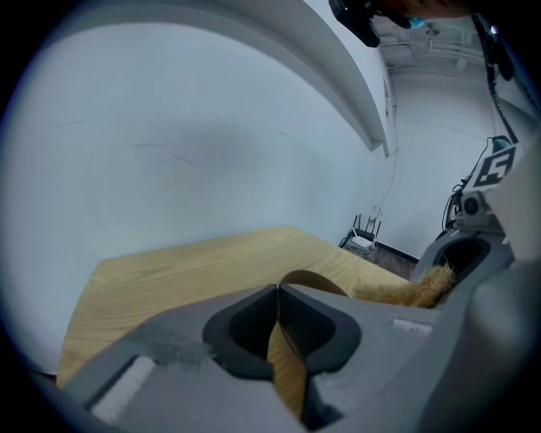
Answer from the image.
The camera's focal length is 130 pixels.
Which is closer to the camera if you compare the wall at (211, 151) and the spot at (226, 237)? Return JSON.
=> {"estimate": "wall at (211, 151)"}
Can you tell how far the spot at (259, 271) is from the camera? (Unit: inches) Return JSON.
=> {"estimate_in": 9.3}
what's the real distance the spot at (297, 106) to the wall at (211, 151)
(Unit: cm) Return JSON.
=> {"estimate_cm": 34.3}
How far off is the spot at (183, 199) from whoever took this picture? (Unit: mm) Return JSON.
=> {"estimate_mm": 251}
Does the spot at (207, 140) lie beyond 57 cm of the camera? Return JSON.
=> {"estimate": false}
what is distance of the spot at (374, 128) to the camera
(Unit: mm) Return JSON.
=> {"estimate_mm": 766}
